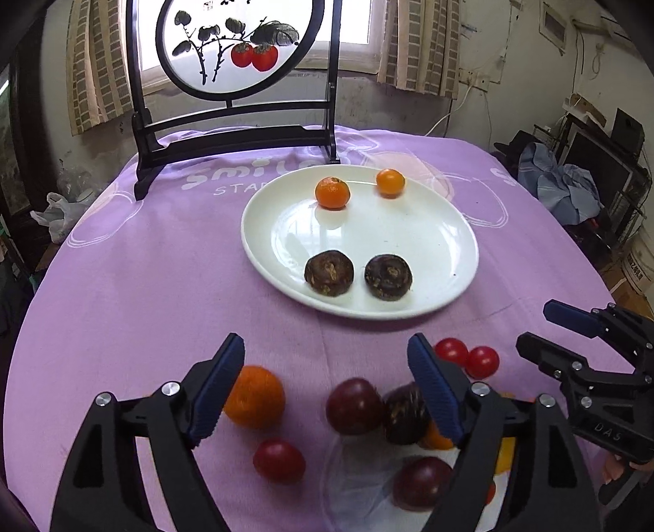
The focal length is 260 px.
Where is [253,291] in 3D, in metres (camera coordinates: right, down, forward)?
(-0.067, 0.023, 0.228)

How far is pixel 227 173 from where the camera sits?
37.4 centimetres

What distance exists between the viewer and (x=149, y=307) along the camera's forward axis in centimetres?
20.3

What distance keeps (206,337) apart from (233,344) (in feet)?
0.365

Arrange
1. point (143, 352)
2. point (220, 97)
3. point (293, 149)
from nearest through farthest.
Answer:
point (143, 352) → point (220, 97) → point (293, 149)

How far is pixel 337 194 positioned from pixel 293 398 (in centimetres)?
22.7

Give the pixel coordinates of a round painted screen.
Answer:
[233, 51]

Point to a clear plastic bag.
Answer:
(371, 472)

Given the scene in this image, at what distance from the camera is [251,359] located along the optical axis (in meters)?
0.184

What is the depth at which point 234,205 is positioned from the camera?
31.2 centimetres

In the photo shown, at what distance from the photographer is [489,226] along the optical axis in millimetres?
319

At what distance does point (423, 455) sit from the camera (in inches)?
5.34

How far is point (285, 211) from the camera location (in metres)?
0.299

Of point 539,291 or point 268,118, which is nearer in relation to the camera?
point 539,291

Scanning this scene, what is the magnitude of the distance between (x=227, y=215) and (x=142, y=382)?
0.709 feet

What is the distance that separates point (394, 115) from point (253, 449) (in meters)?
1.177

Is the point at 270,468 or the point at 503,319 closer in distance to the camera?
the point at 270,468

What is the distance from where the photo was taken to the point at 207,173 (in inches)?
14.86

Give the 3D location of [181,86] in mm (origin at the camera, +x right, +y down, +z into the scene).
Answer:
(-252, -314, 312)

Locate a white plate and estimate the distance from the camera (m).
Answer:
[450,230], 0.284 m
